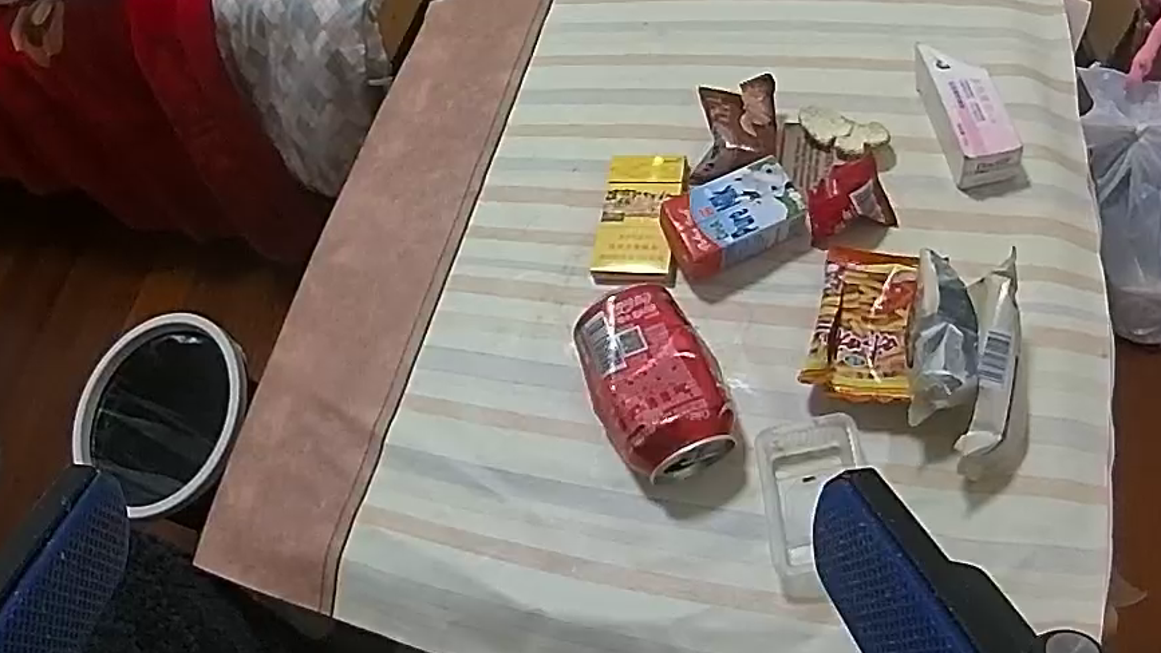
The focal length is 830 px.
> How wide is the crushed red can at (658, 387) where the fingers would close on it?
7.4 cm
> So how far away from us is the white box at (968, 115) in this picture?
48.2 cm
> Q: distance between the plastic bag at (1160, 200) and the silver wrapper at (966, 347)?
65.9 cm
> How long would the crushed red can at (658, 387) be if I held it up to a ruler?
11.4 cm
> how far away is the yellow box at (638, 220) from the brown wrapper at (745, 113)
11.1 cm
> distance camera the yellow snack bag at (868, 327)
45.1 cm
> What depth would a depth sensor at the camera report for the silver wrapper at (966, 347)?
38.0 cm
